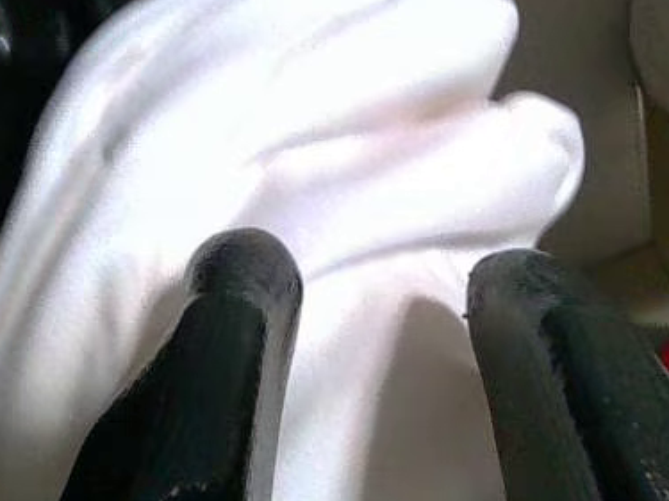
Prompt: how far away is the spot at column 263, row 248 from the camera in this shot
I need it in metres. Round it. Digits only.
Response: 0.10

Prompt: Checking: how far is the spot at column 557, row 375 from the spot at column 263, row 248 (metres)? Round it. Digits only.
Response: 0.04

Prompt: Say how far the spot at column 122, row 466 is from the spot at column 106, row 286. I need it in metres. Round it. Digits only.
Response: 0.07

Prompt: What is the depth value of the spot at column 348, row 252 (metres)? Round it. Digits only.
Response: 0.13

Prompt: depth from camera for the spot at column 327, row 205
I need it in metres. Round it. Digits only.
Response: 0.13

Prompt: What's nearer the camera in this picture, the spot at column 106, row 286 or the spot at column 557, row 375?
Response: spot at column 557, row 375

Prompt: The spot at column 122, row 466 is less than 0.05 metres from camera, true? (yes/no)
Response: no

